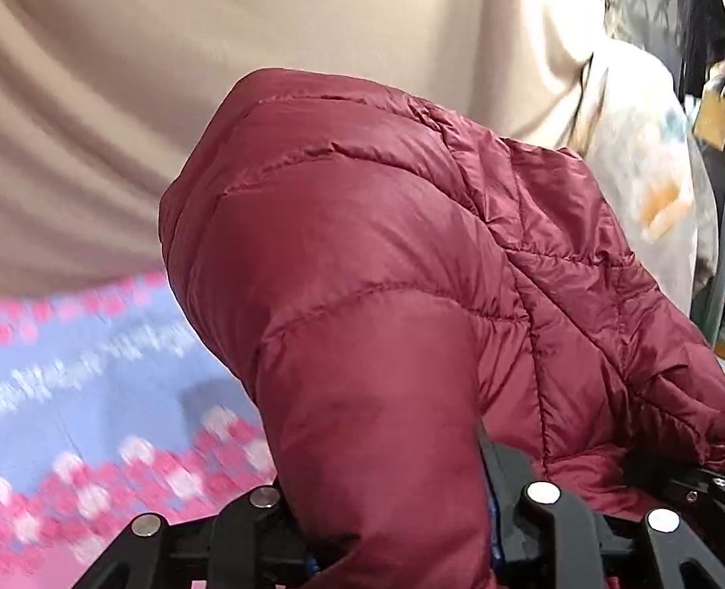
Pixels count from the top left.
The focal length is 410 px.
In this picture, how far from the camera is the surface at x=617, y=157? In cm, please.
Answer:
Depth: 60.5 cm.
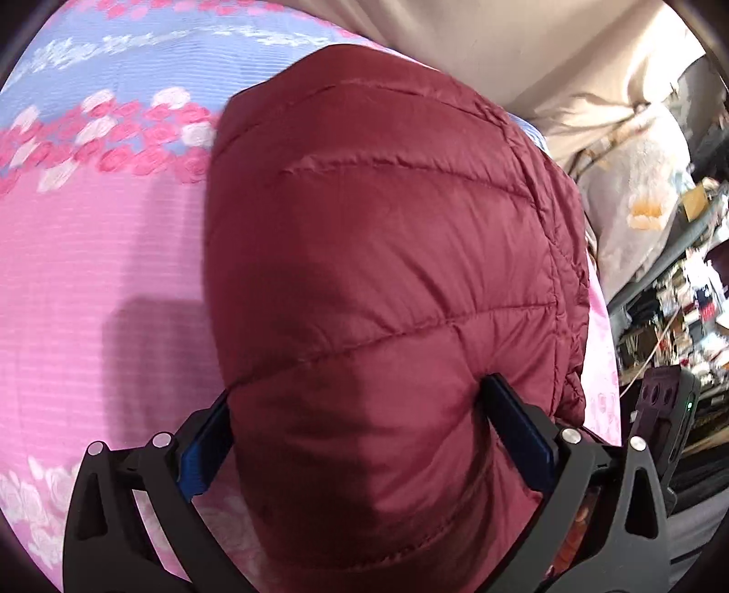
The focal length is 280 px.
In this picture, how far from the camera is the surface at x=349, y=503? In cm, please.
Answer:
Depth: 6.6 cm.
